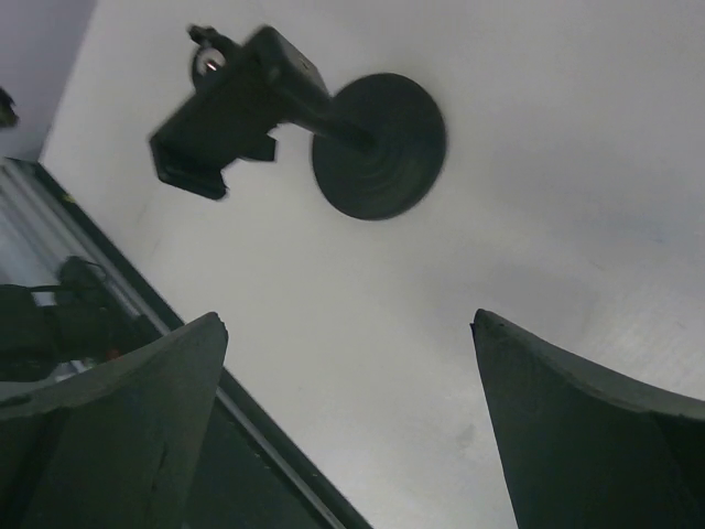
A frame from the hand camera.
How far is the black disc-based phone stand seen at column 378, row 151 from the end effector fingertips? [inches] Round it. about 8 inches
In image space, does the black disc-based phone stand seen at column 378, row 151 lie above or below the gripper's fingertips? above
